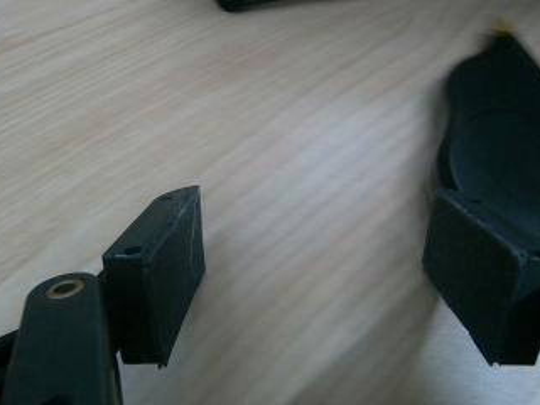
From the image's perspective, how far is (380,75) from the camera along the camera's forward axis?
0.139 meters

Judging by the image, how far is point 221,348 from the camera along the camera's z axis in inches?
3.80

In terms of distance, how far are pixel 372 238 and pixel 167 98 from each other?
0.088 m

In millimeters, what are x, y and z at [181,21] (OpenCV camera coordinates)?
(-37, -76, 155)

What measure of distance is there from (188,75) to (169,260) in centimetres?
9.1

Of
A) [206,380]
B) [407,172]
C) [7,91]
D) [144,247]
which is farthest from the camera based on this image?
[7,91]

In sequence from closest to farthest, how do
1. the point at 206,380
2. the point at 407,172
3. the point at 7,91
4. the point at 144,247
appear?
the point at 144,247
the point at 206,380
the point at 407,172
the point at 7,91

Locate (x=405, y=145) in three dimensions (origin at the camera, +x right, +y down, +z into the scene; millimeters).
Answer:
(47, -19, 124)

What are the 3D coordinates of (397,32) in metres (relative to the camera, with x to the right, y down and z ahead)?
(0.053, -0.070, 0.149)

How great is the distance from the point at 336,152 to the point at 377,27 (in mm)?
66

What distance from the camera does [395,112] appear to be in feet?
0.428

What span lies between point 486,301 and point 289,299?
50mm

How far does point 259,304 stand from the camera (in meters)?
0.101

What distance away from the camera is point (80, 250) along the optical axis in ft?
0.361

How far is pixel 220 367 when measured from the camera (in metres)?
0.095

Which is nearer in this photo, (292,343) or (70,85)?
(292,343)

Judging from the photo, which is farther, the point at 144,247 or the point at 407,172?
the point at 407,172

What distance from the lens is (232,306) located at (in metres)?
0.101

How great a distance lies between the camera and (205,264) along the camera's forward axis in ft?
0.351

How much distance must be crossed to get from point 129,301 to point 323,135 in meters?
0.085

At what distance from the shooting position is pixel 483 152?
9.4 centimetres

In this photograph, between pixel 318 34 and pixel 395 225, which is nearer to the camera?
pixel 395 225

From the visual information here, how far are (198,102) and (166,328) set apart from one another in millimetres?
88
